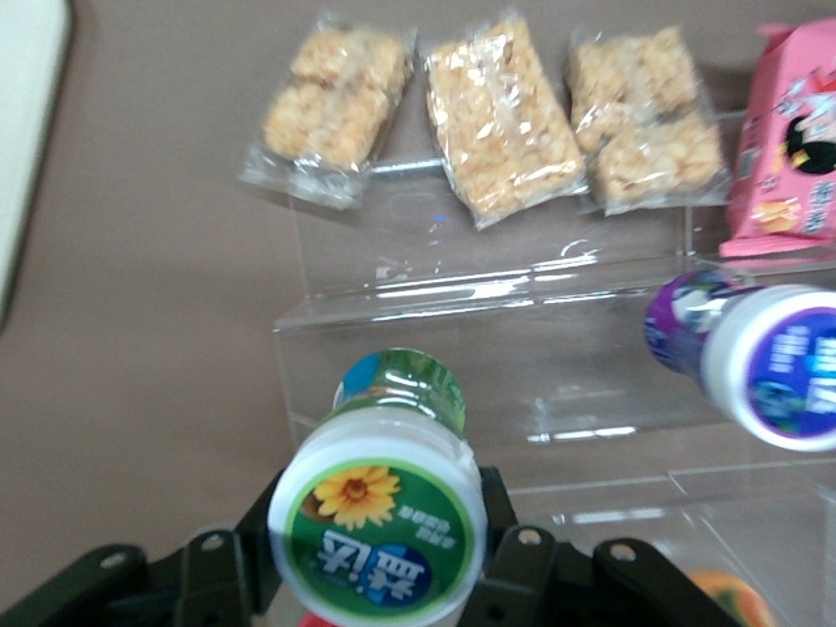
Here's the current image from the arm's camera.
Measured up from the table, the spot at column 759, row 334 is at 17 cm.
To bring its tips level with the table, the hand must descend 19 cm.
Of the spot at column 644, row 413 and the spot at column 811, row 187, the spot at column 644, row 413 is lower.
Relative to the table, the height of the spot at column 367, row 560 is 22 cm.
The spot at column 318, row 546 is 22 cm above the table.
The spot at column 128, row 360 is 0 cm above the table.
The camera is 33 cm above the table.
